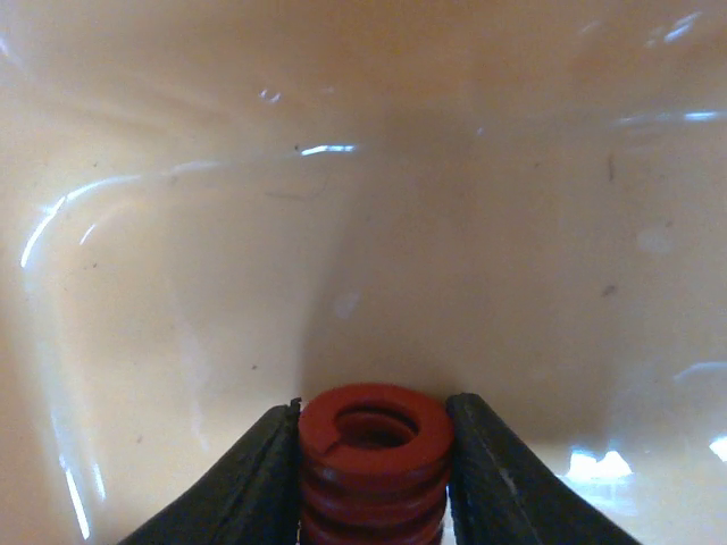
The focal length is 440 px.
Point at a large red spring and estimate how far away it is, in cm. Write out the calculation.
Position in the image: (375, 455)
Edges: (301, 464), (450, 464)
Size in the image = 450 - 301 = 149 px
Real size ~ 2.7 cm
Depth = focal length * real size / size in the image = 440 * 2.7 / 149 = 8.0 cm
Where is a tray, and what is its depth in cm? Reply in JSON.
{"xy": [342, 170], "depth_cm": 8.9}
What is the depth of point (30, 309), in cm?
11.1
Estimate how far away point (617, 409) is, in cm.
8.8
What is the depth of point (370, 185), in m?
0.09
